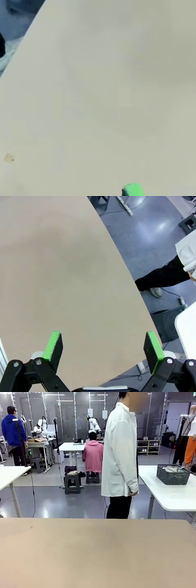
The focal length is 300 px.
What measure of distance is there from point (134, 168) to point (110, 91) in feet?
0.50

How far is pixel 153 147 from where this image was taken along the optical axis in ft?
1.74

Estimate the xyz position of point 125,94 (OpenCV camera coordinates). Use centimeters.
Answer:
(5.2, -0.7, 57.4)

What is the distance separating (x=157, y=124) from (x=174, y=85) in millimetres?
88

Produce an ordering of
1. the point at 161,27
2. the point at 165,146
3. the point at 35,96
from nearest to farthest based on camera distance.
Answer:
the point at 165,146
the point at 35,96
the point at 161,27

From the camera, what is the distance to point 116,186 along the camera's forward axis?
50.4 cm

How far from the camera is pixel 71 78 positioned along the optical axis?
0.59m

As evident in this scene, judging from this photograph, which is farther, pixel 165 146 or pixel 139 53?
pixel 139 53

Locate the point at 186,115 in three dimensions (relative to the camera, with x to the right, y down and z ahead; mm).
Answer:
(167, 30, 552)

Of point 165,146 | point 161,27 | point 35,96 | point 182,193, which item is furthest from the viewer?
point 161,27

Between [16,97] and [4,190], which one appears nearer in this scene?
[4,190]

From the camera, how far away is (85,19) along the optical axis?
0.65 metres

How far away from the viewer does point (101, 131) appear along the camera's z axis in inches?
21.48

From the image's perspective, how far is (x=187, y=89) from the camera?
0.57 metres

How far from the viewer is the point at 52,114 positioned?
22.19 inches

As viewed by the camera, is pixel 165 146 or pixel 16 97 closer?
pixel 165 146

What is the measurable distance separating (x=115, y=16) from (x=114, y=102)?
0.20 metres

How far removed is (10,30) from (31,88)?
1.29 metres

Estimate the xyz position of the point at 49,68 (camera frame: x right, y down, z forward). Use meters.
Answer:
(-0.097, -0.060, 0.604)

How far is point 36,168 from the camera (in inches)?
20.57

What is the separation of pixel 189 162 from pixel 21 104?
1.104 ft

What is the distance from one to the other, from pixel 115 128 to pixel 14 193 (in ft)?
0.71

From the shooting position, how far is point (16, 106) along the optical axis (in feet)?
1.88
